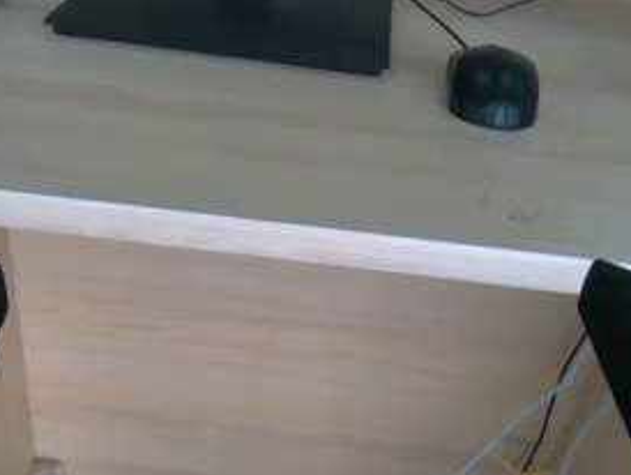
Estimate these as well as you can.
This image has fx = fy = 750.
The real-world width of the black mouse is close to 49 millimetres.
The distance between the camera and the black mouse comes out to 425 millimetres.
